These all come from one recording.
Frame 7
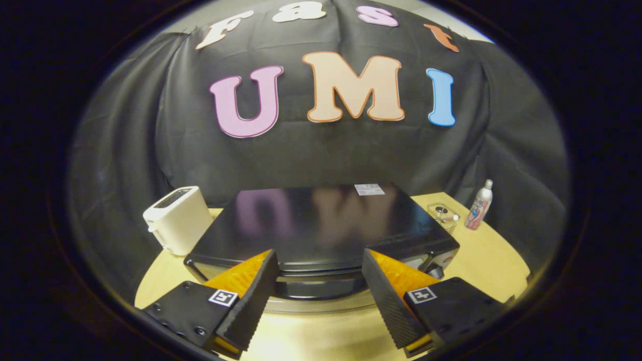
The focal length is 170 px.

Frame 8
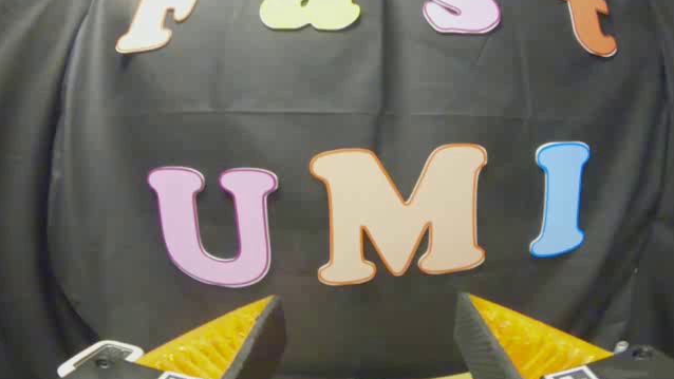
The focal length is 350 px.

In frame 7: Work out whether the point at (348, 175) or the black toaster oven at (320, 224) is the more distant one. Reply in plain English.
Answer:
Given the point at (348, 175) and the black toaster oven at (320, 224), the farther one from the lens is the point at (348, 175).
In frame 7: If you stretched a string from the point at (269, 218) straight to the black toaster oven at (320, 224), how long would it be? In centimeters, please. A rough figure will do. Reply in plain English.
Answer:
Measured in 3D, the distance from the point at (269, 218) to the black toaster oven at (320, 224) is 7 centimeters.
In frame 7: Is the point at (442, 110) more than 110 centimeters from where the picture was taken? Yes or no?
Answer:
No.
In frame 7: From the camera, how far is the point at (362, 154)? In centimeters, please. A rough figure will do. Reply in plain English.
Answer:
Relative to the camera, the point at (362, 154) sits at a depth of 61 centimeters.
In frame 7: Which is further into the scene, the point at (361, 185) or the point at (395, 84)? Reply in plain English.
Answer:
As for the point at (361, 185) and the point at (395, 84), the farther away is the point at (395, 84).
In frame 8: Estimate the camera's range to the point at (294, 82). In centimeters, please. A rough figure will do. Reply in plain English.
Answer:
From where the picture was taken, the point at (294, 82) is about 70 centimeters away.
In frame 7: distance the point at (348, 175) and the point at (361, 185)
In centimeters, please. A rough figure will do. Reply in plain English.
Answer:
distance from the point at (348, 175) to the point at (361, 185) is roughly 31 centimeters
